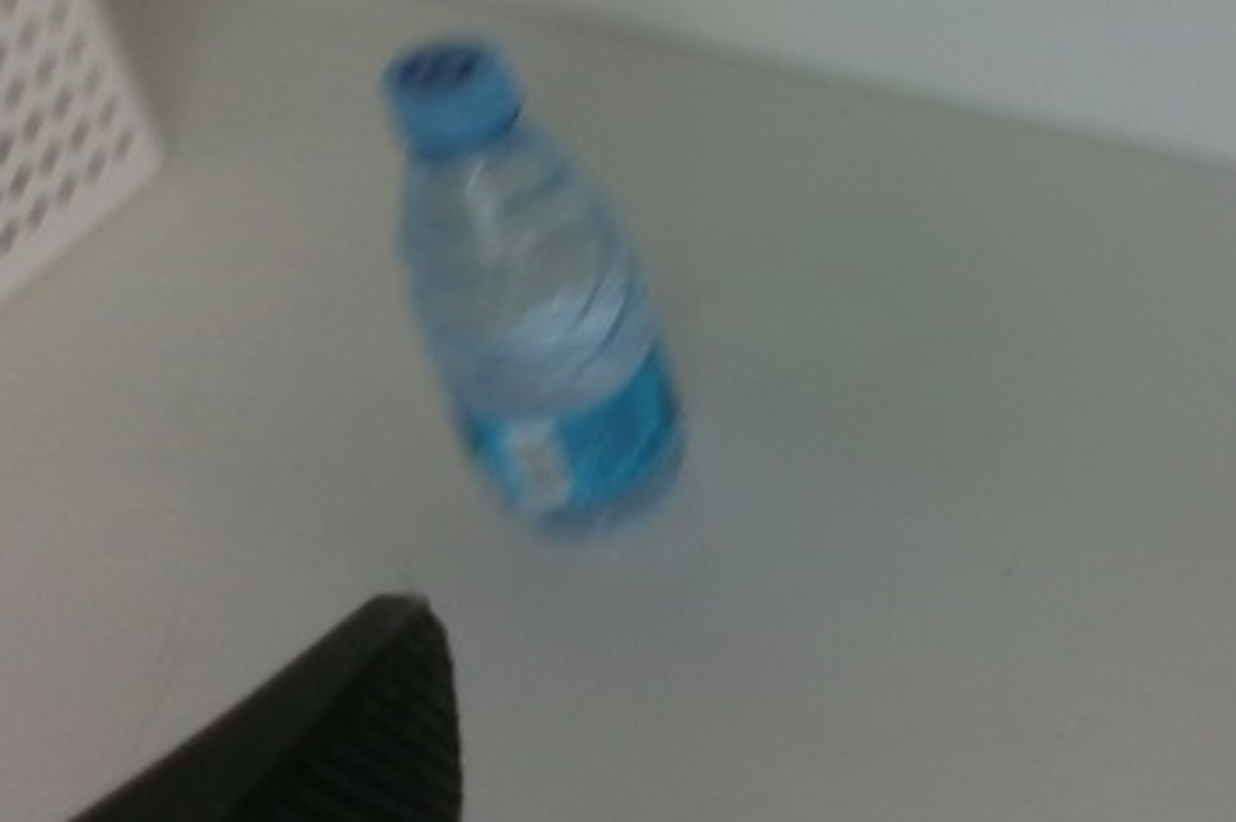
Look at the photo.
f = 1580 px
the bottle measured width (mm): 62
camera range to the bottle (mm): 425
